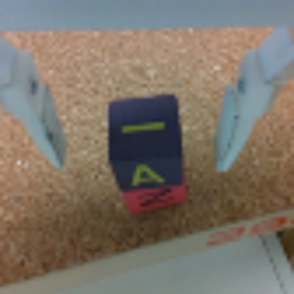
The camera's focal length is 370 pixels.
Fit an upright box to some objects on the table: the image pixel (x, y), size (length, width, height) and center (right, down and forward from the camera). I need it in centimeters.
- red letter block: [138, 201]; [3.6, 0.4, 3.0]; [0.5, 3.1, 21.7] cm

